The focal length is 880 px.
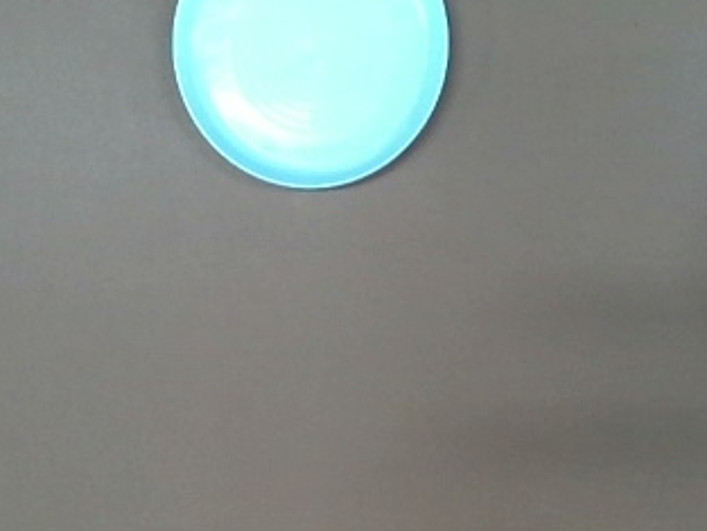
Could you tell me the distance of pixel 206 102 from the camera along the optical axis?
0.616 meters

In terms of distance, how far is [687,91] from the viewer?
61.2 cm

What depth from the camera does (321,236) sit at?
63.2cm

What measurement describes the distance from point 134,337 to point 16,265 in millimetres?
100

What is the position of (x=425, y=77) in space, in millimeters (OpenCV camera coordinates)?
(48, -124, 608)

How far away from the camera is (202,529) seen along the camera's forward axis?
2.151 ft

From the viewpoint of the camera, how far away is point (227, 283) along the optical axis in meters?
0.638

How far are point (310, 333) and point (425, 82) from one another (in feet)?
0.629

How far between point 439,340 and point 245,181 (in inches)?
7.04

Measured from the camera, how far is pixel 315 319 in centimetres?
63.8

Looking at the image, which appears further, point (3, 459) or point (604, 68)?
point (3, 459)

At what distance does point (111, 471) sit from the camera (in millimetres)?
655

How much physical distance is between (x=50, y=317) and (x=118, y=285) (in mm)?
57

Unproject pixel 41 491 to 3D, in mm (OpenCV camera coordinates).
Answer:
(-241, 174, 659)

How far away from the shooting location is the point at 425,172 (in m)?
0.625

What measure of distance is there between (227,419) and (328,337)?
3.88 inches

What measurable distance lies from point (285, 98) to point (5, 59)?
0.200 m

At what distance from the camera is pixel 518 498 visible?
64.2 cm

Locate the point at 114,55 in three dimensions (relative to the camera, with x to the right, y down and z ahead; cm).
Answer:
(-16.6, -14.4, 62.9)
